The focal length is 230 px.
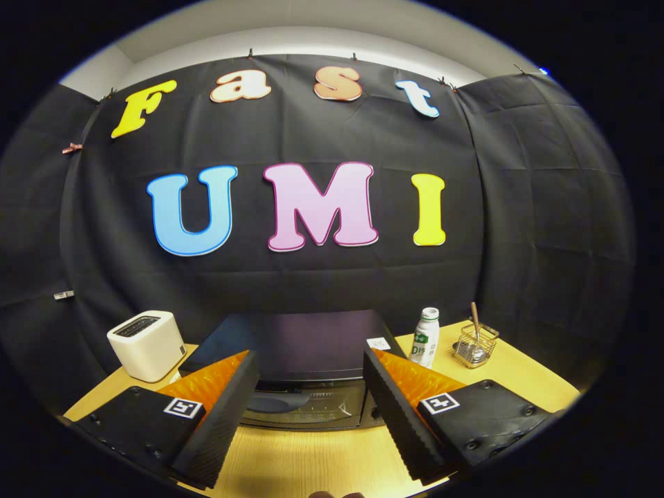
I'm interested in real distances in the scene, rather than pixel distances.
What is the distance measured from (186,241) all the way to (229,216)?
172 millimetres

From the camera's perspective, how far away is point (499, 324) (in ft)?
2.644

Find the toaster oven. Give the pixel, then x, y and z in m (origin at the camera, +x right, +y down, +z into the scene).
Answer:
(306, 373), at (-0.030, 0.183, 0.247)

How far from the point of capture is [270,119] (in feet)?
2.152

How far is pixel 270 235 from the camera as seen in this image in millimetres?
684

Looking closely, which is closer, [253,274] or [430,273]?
[253,274]

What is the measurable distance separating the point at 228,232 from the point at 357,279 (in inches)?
17.93

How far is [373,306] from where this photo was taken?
30.51 inches

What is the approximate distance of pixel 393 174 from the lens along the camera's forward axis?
76.2cm

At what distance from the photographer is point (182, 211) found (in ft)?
2.016

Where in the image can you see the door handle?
(277,401)

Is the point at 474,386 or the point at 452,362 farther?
the point at 452,362

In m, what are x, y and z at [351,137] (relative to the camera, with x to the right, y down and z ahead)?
(0.079, -0.456, 0.722)

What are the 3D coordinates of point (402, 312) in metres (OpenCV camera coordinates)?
(0.272, 0.275, 0.805)

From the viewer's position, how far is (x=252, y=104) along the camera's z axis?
2.082 ft

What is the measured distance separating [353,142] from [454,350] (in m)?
0.825

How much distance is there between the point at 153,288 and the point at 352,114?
1.028m

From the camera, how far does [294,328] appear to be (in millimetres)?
393

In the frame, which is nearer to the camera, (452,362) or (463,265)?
(452,362)
